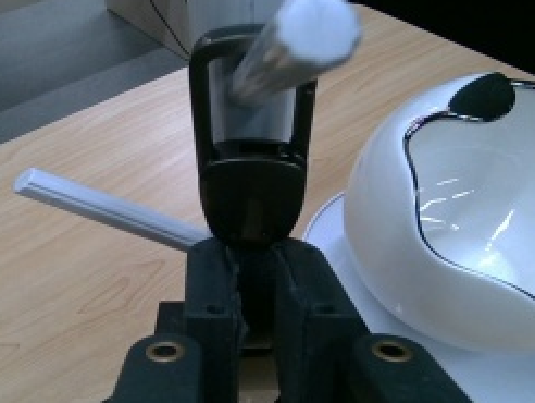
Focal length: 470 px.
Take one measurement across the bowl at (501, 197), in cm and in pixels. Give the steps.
Physical span: about 12.1 cm
Edges: (500, 75), (500, 349)
Apparent span = 349 - 75 = 274 px
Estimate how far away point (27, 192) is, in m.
0.111
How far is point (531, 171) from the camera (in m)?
0.256
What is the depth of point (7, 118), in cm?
147.2
